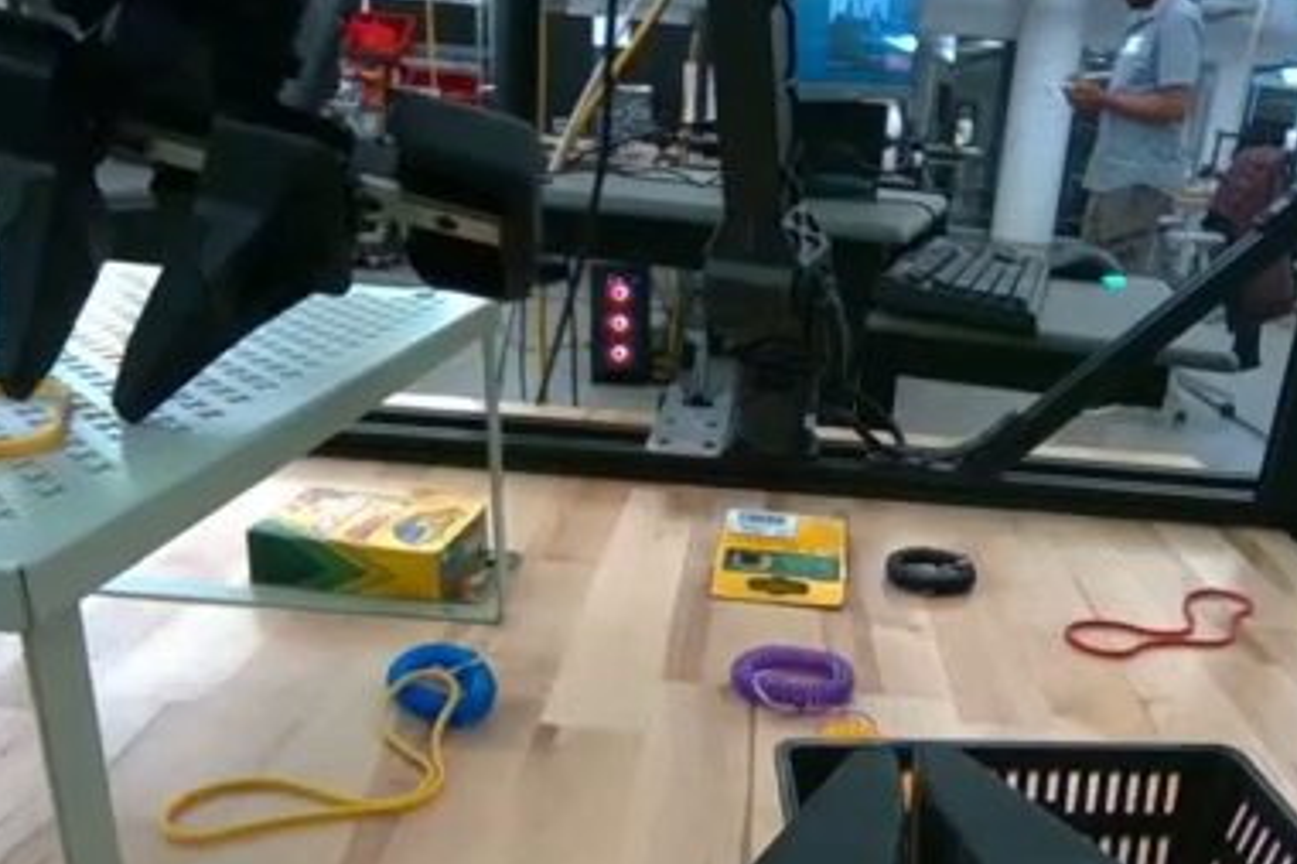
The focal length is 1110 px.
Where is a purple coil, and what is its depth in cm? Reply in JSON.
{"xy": [793, 681], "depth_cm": 49.9}
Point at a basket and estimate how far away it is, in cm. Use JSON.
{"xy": [1182, 811], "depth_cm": 37.4}
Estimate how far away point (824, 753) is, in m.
0.349
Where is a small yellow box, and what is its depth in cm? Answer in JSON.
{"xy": [356, 544], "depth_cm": 54.4}
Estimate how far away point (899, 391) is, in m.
1.143
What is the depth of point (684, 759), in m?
0.438
